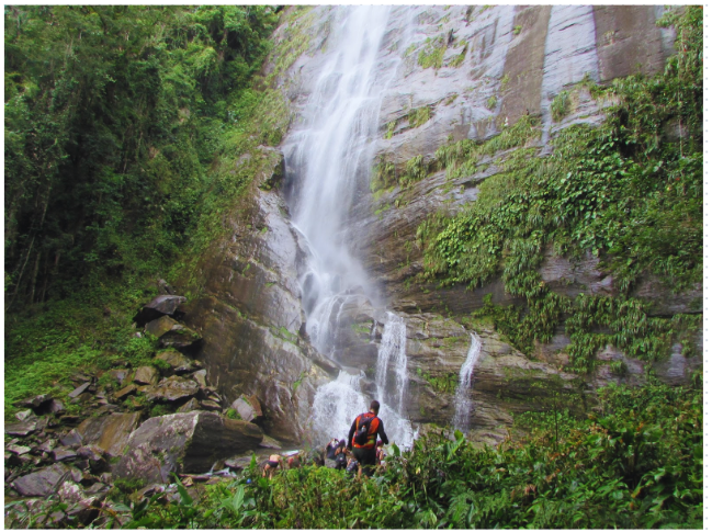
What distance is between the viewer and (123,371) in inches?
453

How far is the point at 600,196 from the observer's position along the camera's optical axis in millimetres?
9516

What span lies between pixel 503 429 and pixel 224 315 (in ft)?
30.9

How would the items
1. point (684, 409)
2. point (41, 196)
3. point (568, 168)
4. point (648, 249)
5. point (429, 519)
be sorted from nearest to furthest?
point (429, 519), point (684, 409), point (648, 249), point (568, 168), point (41, 196)

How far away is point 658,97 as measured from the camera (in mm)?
9688

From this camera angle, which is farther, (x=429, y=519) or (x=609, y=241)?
(x=609, y=241)

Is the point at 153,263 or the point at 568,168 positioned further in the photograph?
the point at 153,263

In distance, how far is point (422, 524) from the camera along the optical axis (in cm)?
332

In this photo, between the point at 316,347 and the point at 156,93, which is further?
the point at 156,93

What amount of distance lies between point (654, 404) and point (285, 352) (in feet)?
29.7

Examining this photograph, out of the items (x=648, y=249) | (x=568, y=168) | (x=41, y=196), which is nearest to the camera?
(x=648, y=249)

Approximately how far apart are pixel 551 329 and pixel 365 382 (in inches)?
202

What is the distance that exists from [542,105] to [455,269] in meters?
6.11

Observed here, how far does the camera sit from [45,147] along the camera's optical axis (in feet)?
38.6

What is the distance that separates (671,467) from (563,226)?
7809 mm

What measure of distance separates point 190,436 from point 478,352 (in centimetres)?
725

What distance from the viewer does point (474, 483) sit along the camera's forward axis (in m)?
3.67

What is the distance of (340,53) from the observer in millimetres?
23094

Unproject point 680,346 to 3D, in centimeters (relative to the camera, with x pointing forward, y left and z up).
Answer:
(762, -653, -161)

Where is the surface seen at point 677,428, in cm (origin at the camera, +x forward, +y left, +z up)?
(400, -339, -171)

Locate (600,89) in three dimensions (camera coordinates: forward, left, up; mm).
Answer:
(11094, -7159, 5169)

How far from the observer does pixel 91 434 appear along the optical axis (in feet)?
31.3

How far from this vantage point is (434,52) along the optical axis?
1744 centimetres
